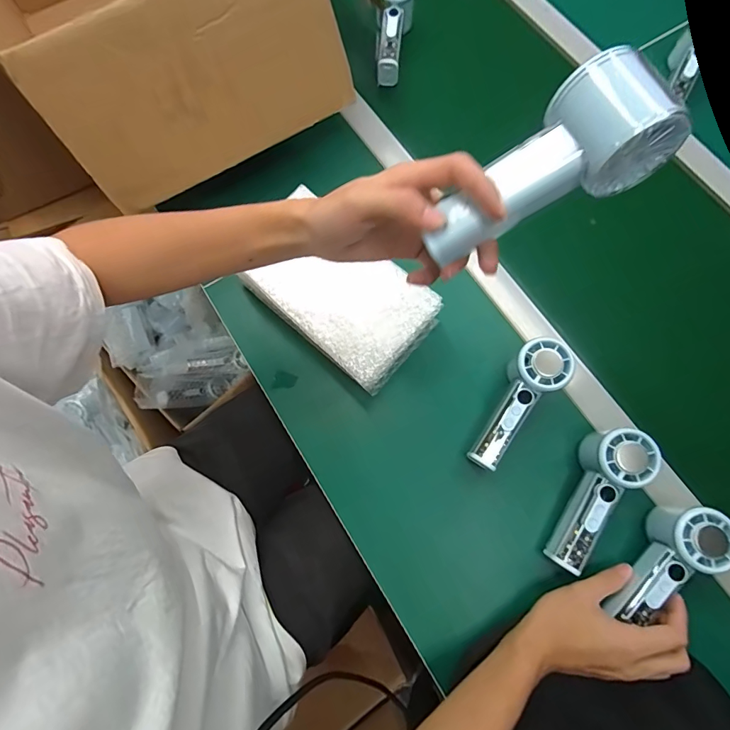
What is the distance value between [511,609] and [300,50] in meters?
0.64

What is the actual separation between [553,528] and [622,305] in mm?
497

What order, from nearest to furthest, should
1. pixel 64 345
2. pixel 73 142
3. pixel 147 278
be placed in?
pixel 64 345
pixel 147 278
pixel 73 142

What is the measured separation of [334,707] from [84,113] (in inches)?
34.74

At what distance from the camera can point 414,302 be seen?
0.44 metres

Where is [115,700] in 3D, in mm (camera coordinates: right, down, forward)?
(-124, 167, 203)

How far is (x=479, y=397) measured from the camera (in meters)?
0.47

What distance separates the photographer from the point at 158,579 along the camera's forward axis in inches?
11.50

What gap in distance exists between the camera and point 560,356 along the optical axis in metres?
0.43

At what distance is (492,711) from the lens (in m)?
0.33

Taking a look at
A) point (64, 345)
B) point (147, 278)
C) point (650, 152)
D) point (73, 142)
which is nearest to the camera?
point (650, 152)

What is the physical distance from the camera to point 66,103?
0.39 metres

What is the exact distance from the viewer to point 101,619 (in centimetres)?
23.0

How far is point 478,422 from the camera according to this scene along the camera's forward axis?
468mm

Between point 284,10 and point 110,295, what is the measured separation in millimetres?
341

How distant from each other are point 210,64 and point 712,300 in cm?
78.4

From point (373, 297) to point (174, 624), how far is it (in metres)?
0.34

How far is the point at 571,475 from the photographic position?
0.44 meters

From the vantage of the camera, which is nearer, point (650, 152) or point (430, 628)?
point (650, 152)

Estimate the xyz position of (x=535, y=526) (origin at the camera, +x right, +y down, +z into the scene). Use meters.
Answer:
(0.184, 0.175, 0.440)

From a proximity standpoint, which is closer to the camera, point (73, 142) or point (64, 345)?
point (64, 345)

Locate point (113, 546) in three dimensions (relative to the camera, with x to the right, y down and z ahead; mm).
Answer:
(-165, 119, 268)

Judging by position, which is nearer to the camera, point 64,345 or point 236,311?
point 64,345
